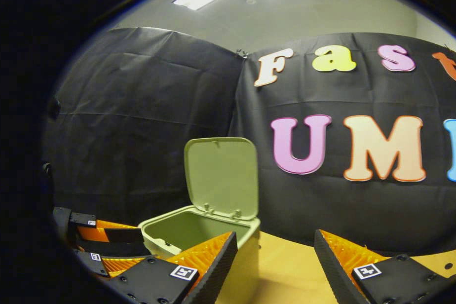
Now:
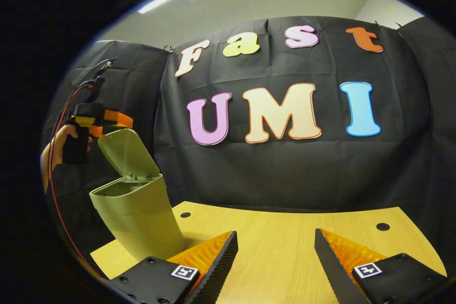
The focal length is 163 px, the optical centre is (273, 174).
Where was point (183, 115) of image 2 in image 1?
[265, 133]
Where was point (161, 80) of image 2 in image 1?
[237, 87]
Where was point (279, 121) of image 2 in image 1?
[385, 158]
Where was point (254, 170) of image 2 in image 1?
[348, 210]
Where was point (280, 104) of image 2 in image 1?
[387, 138]
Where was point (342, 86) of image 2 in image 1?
[446, 123]
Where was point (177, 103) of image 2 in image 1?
[258, 118]
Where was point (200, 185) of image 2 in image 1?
[278, 217]
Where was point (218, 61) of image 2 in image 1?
[309, 75]
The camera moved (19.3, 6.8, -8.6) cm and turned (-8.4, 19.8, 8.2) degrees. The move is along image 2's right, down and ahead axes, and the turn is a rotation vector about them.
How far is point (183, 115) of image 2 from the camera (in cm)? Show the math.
In image 1: (265, 133)
Lens distortion: too large to triangulate
Estimated depth ≈ 83.4 cm
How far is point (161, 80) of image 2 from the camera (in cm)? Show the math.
In image 1: (237, 87)
Lens distortion: too large to triangulate
Estimated depth ≈ 86.0 cm
